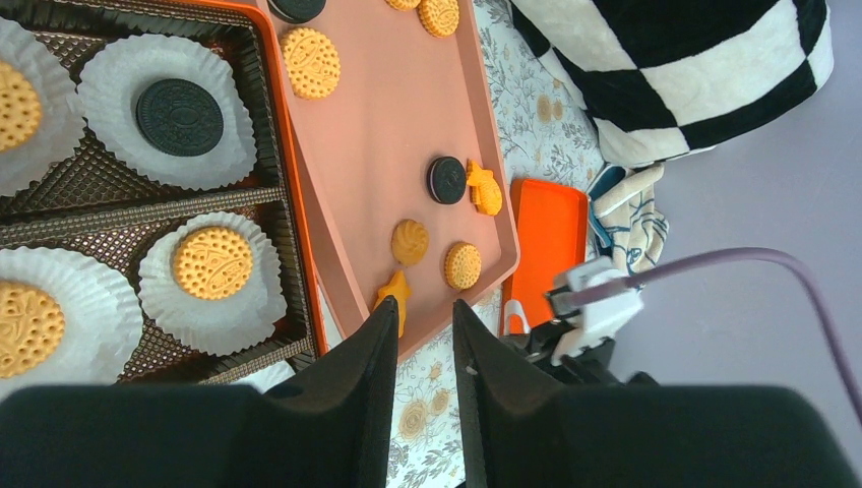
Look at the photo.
1. Which horizontal direction does the golden cookie located at [31, 315] take toward the black cookie located at [178, 112] in this image, right or left?
Right.
2. In the picture, does the white paper cup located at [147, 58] sit to the left or to the right of the jaws of the gripper?
Left.
3. If we drive the gripper forward 20 in, do the fingertips go past the point where they'd be even with the white paper cup? Return a boolean.
True
